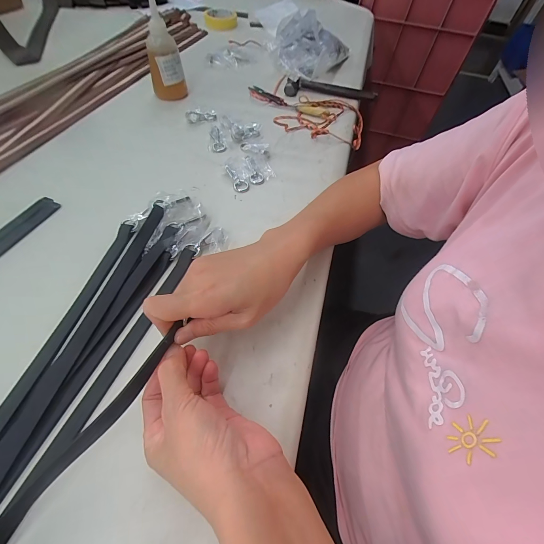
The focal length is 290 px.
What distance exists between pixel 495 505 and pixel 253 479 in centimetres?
12.9

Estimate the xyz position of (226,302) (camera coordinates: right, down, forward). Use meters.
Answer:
(-0.036, 0.024, 0.232)

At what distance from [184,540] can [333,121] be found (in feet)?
2.087

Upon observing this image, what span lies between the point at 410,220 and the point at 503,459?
24.4cm

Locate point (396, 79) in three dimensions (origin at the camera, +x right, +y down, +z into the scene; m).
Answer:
(0.551, -0.849, 1.277)

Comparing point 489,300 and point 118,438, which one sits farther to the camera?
point 118,438

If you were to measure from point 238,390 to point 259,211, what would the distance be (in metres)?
0.246

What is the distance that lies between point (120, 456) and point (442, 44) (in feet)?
5.394

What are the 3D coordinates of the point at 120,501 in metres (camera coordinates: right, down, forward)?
(-0.115, 0.174, 0.219)

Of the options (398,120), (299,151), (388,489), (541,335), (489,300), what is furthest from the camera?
(398,120)

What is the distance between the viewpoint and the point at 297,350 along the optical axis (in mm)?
294

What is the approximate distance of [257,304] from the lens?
0.244 m

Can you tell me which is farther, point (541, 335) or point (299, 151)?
point (299, 151)

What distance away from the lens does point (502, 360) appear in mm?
179

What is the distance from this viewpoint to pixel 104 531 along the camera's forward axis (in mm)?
210

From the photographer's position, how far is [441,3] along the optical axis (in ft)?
3.674

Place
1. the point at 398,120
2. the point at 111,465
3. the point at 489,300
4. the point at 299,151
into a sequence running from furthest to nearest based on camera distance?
the point at 398,120
the point at 299,151
the point at 111,465
the point at 489,300

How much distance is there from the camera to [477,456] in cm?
17.2

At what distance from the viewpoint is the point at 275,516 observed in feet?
0.517

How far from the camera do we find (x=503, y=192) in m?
0.226

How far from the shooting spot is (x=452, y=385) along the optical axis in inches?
8.33

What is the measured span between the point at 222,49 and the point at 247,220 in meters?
0.602

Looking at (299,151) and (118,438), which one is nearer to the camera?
(118,438)
